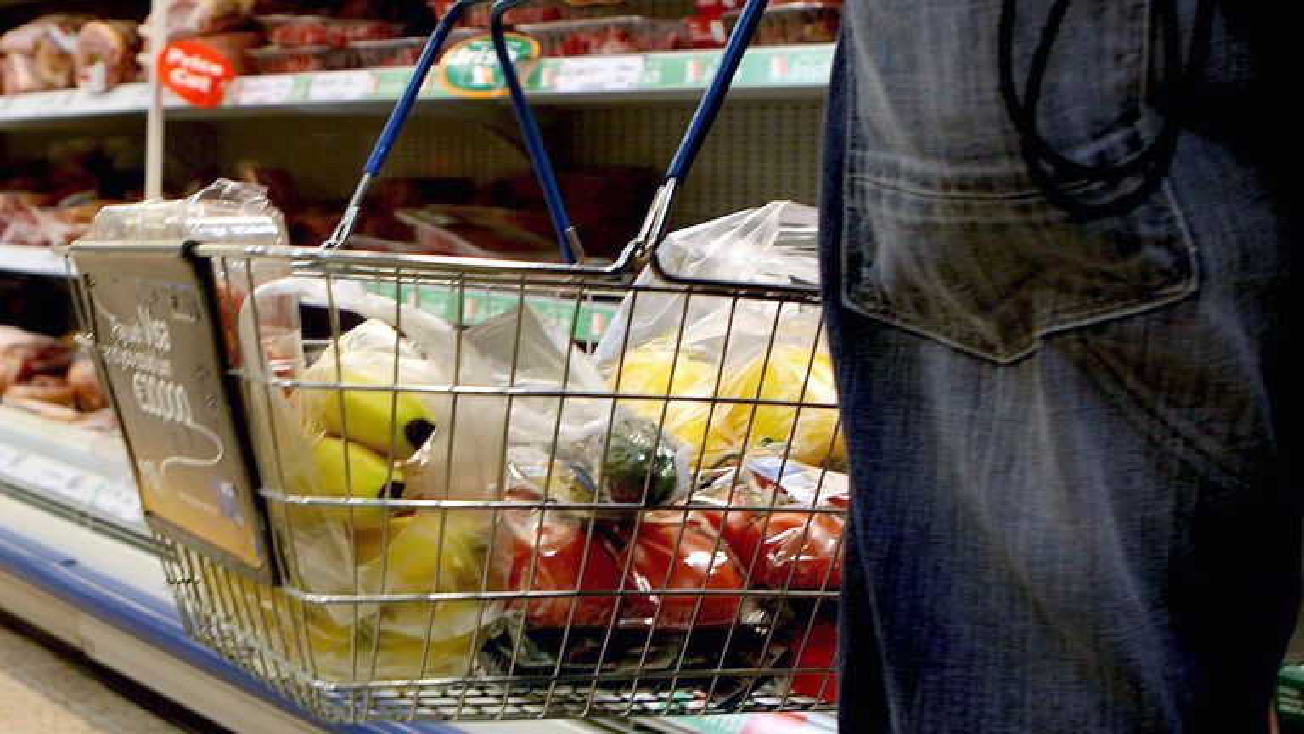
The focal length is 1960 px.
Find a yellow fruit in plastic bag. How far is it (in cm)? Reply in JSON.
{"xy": [788, 388], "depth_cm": 109.2}
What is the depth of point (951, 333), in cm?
82.8
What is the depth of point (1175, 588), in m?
0.793
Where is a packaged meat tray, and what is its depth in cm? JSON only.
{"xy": [608, 36], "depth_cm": 194.8}
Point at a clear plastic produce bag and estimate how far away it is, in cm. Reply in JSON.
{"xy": [732, 342], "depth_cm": 113.2}
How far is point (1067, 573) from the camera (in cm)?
80.2
